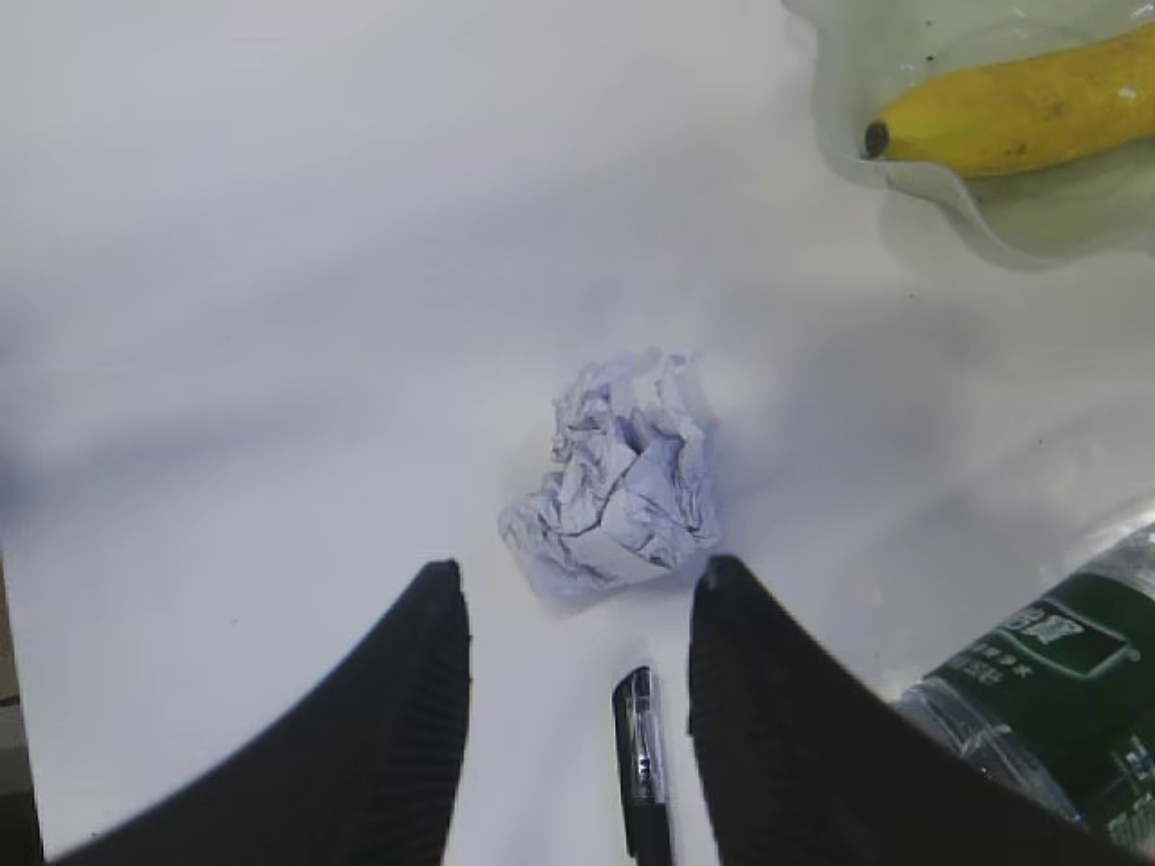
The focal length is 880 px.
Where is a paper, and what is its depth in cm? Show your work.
Location: (623, 515)
Endpoints: (579, 375), (625, 583)
Size in pixels = sqrt((625 - 579)^2 + (583 - 375)^2) = 213 px
True size ≈ 6.8 cm
Distance = focal length * true size / size in pixels = 880 * 6.8 / 213 = 28.1 cm
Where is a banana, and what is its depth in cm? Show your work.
Location: (1065, 107)
Endpoints: (1003, 63), (1028, 170)
Size in pixels = sqrt((1028 - 1003)^2 + (170 - 63)^2) = 110 px
True size ≈ 4.0 cm
Distance = focal length * true size / size in pixels = 880 * 4.0 / 110 = 32.0 cm
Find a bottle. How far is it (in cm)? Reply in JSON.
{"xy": [1044, 704], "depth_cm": 22.4}
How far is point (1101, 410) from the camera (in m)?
0.314
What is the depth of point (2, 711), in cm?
29.9
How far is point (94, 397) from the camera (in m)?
0.341
